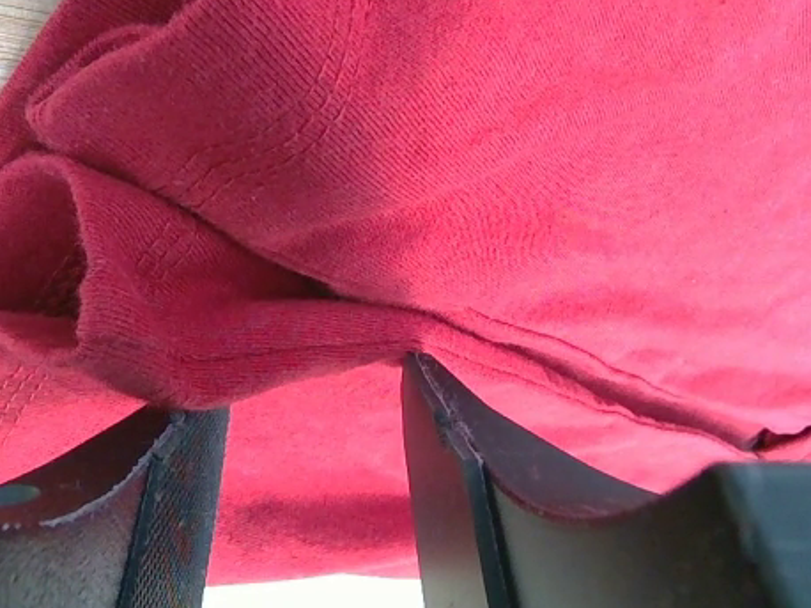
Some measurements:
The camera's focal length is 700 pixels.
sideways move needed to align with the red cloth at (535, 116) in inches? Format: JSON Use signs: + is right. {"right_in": 1.6}
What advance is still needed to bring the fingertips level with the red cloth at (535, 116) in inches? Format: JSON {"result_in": 1.0}
